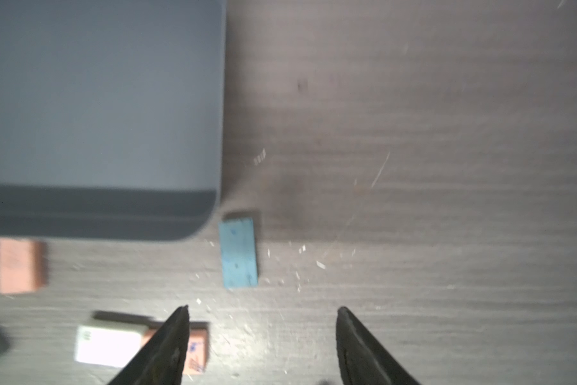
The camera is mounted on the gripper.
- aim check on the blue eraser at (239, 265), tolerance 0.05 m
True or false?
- true
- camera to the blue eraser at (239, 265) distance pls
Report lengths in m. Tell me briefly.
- Around 0.161 m.
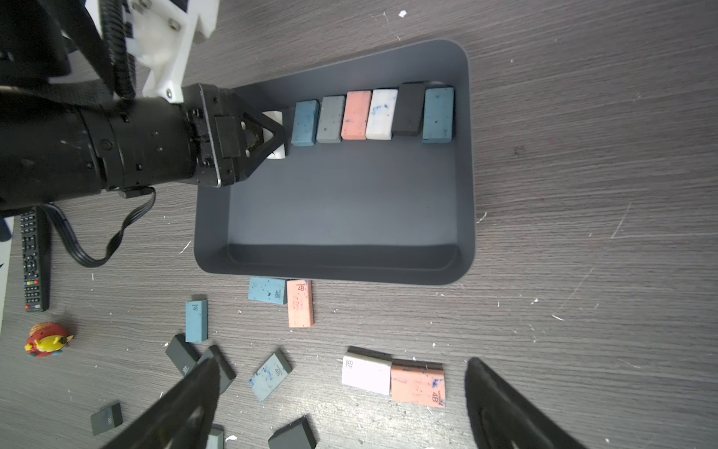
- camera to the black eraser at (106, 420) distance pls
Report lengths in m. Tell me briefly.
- Around 0.324 m.
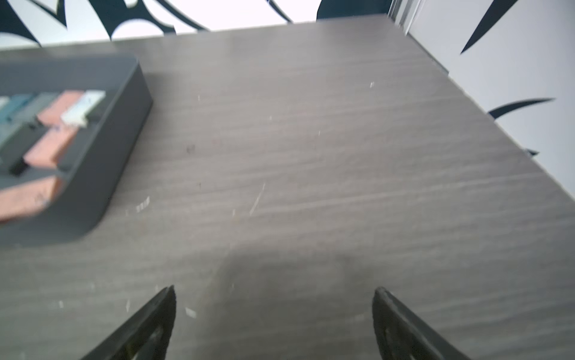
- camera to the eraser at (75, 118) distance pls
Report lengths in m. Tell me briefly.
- Around 0.211 m.
